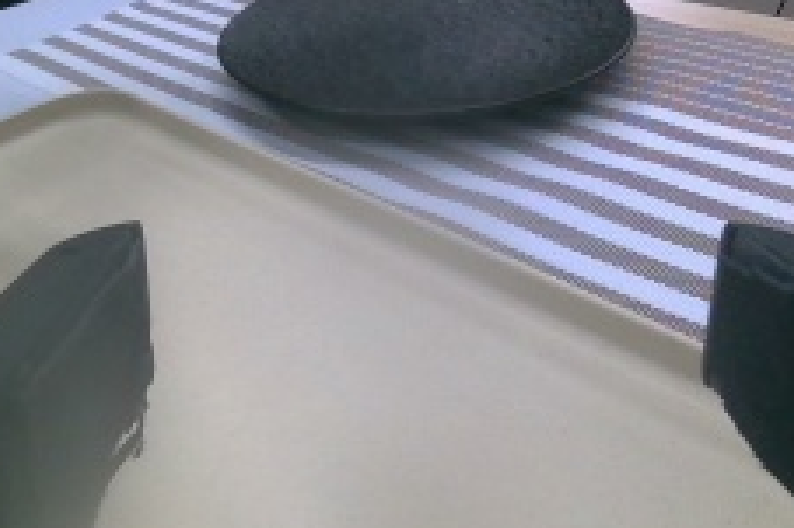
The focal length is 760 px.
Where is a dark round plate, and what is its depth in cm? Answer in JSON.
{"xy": [438, 33], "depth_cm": 40.8}
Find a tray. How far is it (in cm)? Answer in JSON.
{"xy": [445, 459], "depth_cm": 19.1}
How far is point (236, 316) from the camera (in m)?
0.242
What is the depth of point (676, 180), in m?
0.288
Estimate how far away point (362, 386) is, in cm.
21.3
